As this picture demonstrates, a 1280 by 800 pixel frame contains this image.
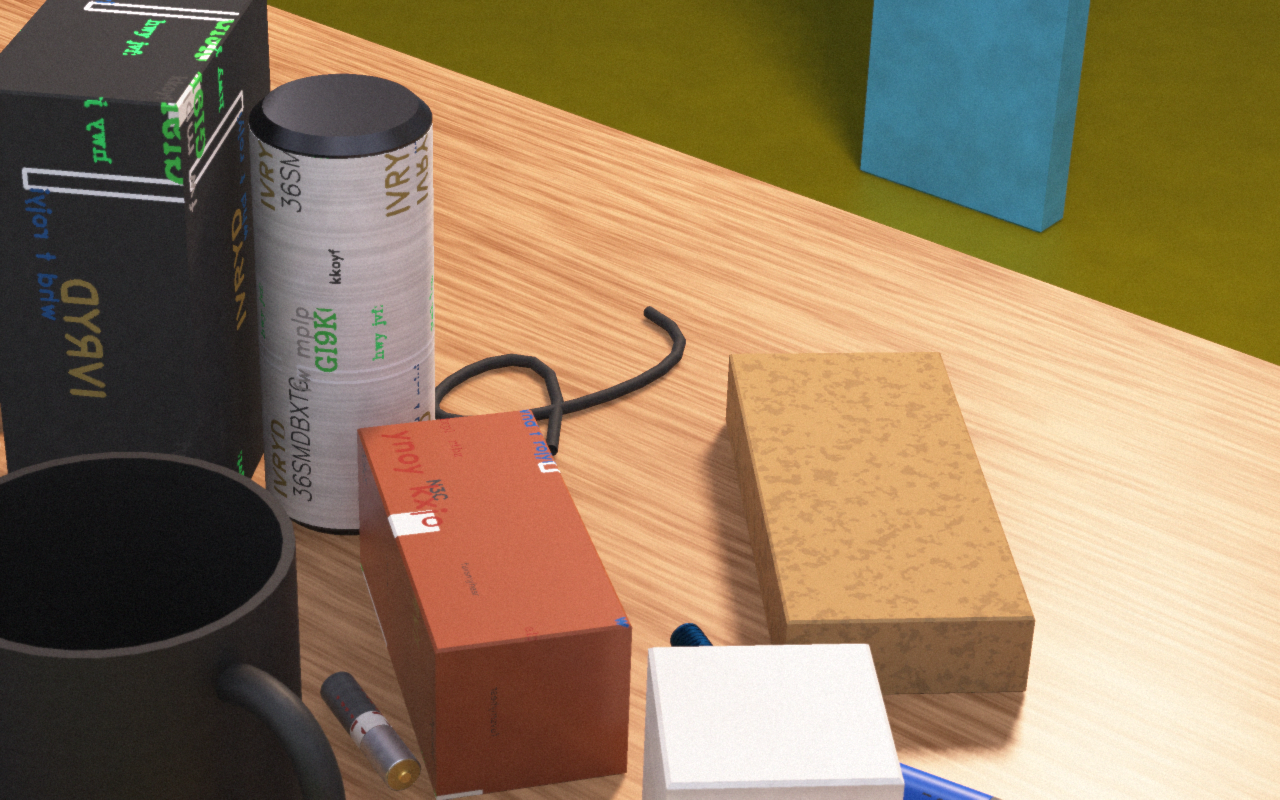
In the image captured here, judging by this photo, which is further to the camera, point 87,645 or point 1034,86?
point 1034,86

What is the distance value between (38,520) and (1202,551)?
35.8 cm

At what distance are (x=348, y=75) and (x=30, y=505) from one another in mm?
176

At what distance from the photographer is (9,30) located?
3.746ft

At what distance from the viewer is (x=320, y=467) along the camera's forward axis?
788 millimetres

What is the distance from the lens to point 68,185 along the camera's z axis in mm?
724

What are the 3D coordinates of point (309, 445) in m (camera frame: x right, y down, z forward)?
(-0.099, 0.014, 0.785)

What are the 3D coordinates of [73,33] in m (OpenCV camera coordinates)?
(-0.162, -0.105, 0.749)

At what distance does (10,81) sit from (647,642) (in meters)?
0.239

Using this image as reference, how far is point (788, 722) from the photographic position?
2.088 ft

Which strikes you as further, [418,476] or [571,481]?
[571,481]

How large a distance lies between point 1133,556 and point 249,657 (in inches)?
12.15

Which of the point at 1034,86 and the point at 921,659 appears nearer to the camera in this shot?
the point at 921,659

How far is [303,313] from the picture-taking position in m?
0.763

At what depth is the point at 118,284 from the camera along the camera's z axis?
738 mm

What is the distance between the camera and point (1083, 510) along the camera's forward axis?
2.724 feet

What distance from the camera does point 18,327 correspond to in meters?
0.749
